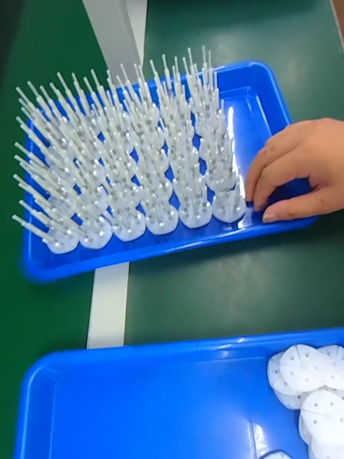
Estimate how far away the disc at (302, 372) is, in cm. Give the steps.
Endpoints: (299, 344), (299, 394)
True size ~ 4.3 cm
Size in pixels = 394 - 344 = 50 px
Focal length ~ 290 px
Distance from the camera = focal length * true size / size in pixels = 290 * 4.3 / 50 = 24.9 cm
